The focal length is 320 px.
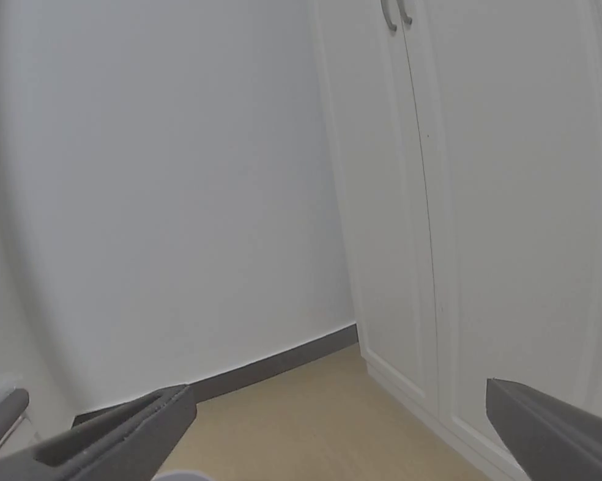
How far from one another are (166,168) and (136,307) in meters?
0.454

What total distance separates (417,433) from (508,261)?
62.5 cm

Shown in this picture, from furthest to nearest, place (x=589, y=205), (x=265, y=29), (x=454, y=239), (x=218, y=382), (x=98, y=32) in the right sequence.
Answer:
(x=218, y=382), (x=265, y=29), (x=98, y=32), (x=454, y=239), (x=589, y=205)

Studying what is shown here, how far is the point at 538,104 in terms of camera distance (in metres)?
0.320

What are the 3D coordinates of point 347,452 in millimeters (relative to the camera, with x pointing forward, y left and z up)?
(775, -118, -590)

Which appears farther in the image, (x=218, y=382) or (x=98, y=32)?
(x=218, y=382)

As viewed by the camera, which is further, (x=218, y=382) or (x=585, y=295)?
(x=218, y=382)

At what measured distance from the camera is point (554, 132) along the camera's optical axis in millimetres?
311

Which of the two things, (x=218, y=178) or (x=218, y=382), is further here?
(x=218, y=382)

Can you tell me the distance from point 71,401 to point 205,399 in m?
0.489

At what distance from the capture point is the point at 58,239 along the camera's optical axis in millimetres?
862

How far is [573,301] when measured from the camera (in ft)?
1.101

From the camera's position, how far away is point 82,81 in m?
0.809

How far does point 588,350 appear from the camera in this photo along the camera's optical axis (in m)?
0.319

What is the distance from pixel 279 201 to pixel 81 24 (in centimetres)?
89.0

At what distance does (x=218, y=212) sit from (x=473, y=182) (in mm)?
790

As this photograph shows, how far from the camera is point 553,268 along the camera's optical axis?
358 mm

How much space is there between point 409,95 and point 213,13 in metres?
0.783

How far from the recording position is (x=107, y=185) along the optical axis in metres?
0.895

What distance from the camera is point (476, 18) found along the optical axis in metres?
0.360

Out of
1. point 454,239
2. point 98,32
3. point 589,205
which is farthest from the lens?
point 98,32

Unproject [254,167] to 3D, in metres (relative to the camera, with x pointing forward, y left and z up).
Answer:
(1.045, 0.157, 0.244)

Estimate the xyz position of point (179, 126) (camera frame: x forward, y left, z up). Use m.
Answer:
(0.941, 0.389, 0.356)
